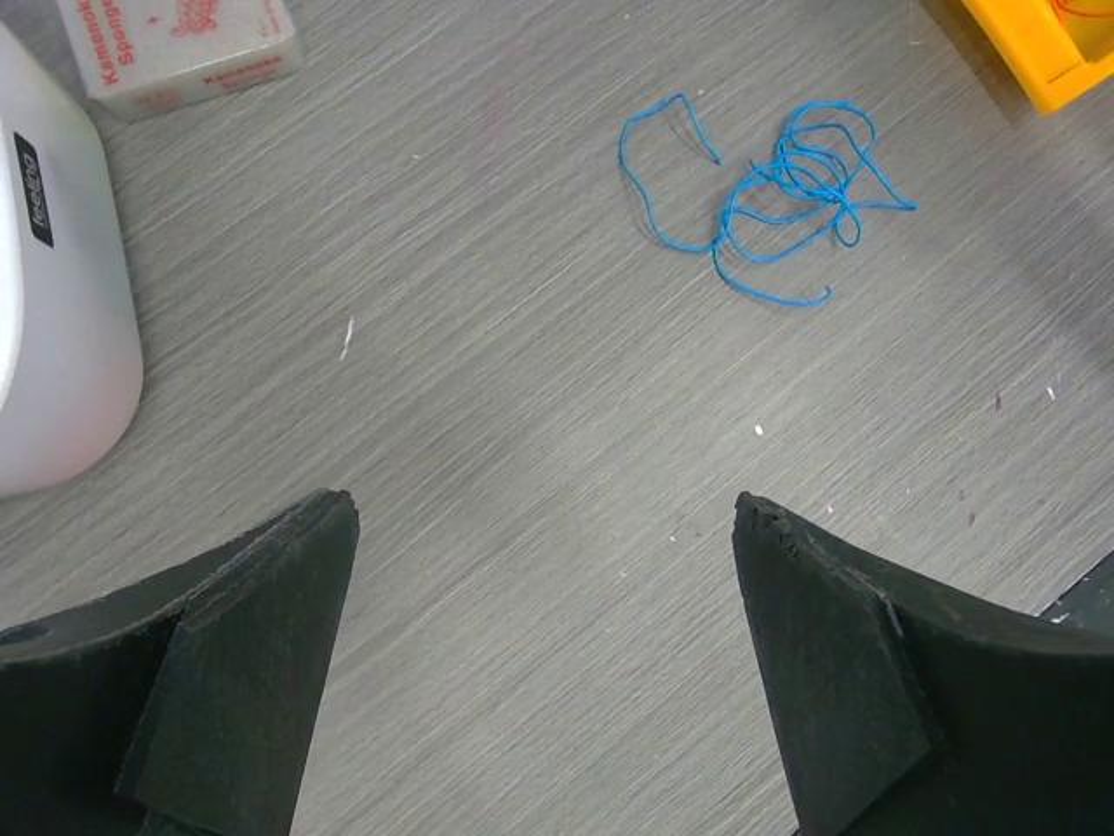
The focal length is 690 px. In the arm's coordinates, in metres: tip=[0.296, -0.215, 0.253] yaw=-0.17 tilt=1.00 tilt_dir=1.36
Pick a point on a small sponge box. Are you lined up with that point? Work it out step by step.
Small sponge box: pixel (152, 56)
Where the gripper would land, going straight down: (522, 503)
Gap right in the picture ≈ -0.198 m
Gap up in the picture ≈ 0.235 m
Picture right, in the arm's axes = (cos(yaw), sin(yaw)) = (cos(-0.17), sin(-0.17)) = (0.986, -0.169)
Picture up, in the arm's axes = (-sin(yaw), cos(yaw)) = (0.169, 0.986)
Move = gap right × picture right + gap up × picture up = -0.198 × (0.986, -0.169) + 0.235 × (0.169, 0.986) = (-0.156, 0.265) m
Target = tip + move = (0.296, -0.215) + (-0.156, 0.265) = (0.140, 0.050) m
Length of the move = √((-0.156)² + 0.265²) = 0.308 m
Lined up (within 0.02 m)? 0.308 ≥ 0.02, so no
